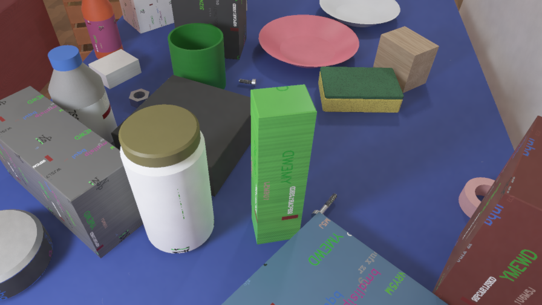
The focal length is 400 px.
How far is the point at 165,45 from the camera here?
2.247 feet

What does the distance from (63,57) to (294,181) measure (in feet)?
0.89

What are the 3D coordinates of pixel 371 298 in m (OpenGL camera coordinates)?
(0.088, -0.128, -0.355)

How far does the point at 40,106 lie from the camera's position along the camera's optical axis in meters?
0.42

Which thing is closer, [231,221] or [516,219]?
[516,219]

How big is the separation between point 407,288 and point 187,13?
0.49 metres

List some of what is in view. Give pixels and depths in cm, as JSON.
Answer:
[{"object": "plate", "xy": [308, 40], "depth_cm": 70.2}, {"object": "box", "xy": [280, 159], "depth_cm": 33.2}, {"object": "block", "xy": [406, 56], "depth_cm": 57.8}]

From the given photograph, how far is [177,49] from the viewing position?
532 millimetres

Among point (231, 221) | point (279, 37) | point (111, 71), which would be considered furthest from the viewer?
point (279, 37)

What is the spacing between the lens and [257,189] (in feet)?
1.17

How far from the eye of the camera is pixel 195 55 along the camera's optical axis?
0.53 metres

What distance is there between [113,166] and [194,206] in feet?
0.27

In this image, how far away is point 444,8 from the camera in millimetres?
815

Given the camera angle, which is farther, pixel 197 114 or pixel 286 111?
pixel 197 114

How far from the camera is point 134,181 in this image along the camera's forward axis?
33.4cm

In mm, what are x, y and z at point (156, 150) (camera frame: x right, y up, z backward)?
(-89, 2, -312)

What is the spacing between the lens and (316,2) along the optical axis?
0.82 metres
